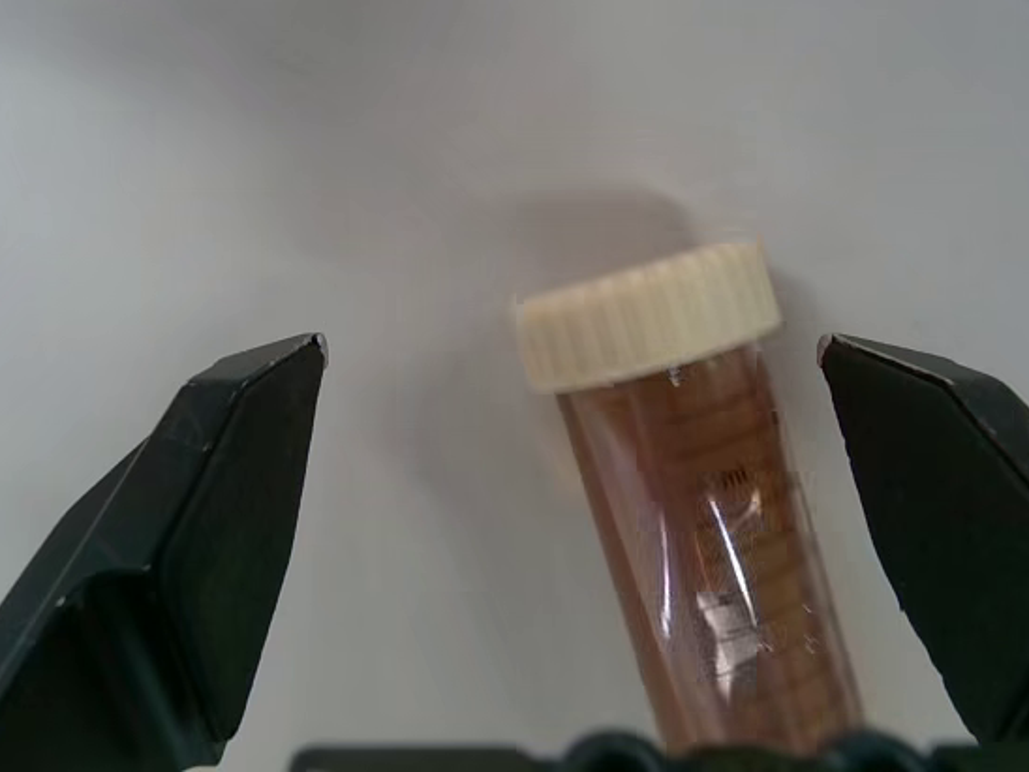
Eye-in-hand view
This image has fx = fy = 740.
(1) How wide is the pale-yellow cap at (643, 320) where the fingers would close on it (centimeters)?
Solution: 1.4 centimeters.
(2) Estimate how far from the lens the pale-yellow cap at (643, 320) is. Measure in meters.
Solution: 0.099 meters.
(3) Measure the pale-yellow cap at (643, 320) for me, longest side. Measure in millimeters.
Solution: 37 millimeters.
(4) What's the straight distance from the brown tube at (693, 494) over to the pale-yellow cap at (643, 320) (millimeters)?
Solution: 26 millimeters.
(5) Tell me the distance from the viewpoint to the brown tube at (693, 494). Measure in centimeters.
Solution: 10.3 centimeters.
